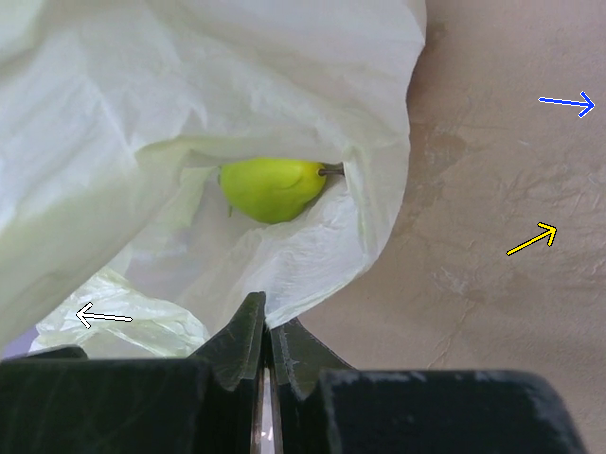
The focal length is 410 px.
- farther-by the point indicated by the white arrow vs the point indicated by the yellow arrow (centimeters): 4
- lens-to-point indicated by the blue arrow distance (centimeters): 20
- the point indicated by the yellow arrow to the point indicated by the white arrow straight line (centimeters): 27
